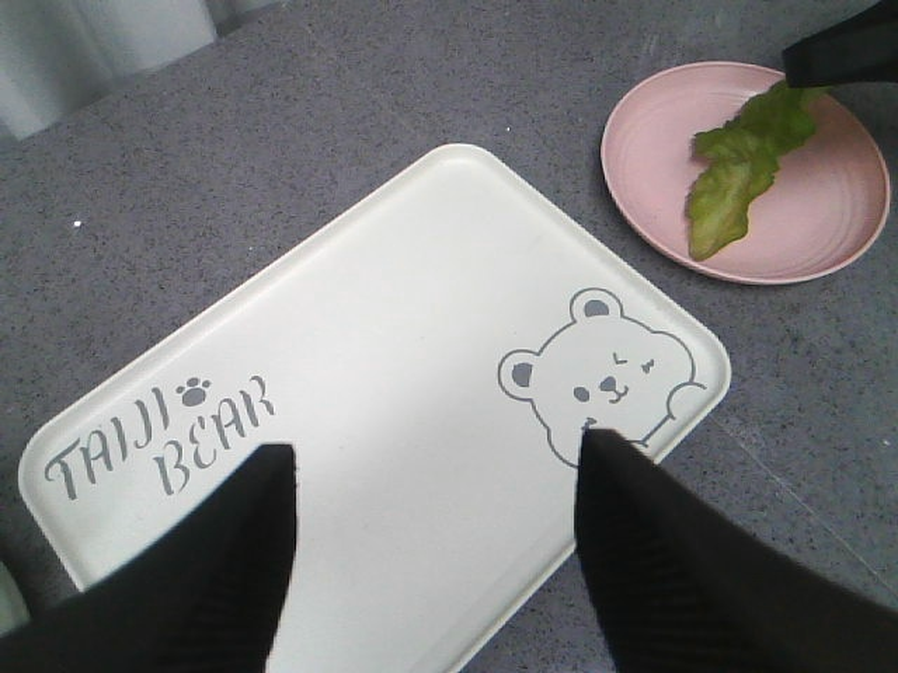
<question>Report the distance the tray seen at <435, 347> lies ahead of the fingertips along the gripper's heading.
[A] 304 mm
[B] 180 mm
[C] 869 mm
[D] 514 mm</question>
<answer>A</answer>
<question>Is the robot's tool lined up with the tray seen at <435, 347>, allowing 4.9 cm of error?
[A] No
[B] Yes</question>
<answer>A</answer>
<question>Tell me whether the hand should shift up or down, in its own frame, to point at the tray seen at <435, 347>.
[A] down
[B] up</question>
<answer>A</answer>
